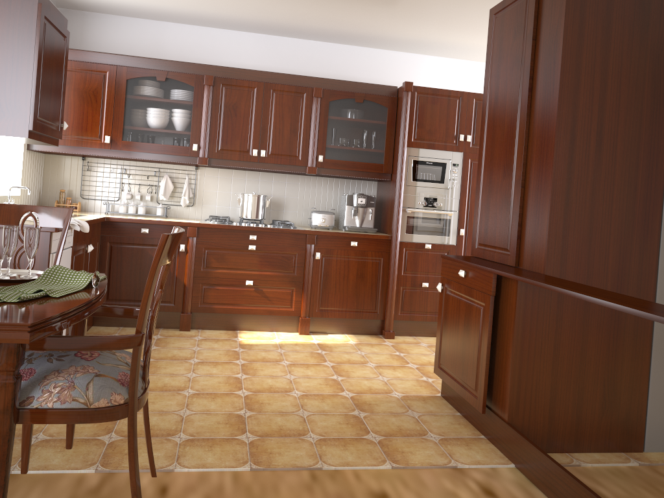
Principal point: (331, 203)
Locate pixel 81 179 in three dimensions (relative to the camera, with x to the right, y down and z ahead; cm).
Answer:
(-204, -19, 467)

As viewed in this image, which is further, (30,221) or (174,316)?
(174,316)

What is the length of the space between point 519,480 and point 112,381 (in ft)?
5.56

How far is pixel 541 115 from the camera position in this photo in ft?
8.73

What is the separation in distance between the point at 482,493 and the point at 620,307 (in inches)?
36.7

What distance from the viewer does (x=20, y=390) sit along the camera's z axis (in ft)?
4.08

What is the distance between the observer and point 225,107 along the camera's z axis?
4.45 metres

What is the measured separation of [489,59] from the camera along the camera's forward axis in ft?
10.5

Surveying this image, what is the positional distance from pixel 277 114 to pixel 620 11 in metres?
2.60

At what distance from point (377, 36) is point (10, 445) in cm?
416

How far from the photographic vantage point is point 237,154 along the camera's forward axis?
4478 millimetres

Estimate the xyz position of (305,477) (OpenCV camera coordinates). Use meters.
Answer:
(-0.10, 1.05, 2.19)

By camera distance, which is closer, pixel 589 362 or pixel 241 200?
pixel 589 362

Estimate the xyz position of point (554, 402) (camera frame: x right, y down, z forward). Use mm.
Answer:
(992, 889, 2559)

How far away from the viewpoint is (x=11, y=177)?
412 centimetres

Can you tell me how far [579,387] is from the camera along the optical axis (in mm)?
2580

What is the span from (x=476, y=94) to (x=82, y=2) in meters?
3.21

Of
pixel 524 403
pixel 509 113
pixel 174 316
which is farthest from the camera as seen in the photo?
pixel 174 316

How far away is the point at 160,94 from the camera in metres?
4.36

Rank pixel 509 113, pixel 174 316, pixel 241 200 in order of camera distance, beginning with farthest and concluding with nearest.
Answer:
pixel 241 200, pixel 174 316, pixel 509 113

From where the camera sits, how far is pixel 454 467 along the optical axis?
92.9 inches

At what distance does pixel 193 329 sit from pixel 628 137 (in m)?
3.21

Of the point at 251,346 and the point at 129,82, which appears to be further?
the point at 129,82
